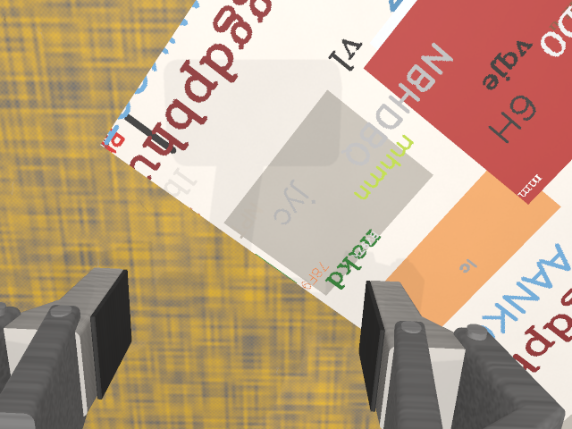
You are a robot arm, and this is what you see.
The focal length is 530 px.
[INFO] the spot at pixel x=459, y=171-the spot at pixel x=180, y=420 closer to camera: the spot at pixel x=459, y=171
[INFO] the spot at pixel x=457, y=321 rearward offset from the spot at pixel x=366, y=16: 3 cm
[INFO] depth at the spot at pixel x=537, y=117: 17 cm
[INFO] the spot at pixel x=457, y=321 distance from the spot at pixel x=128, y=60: 15 cm
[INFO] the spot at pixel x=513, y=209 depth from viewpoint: 18 cm
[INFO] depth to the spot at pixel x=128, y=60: 17 cm
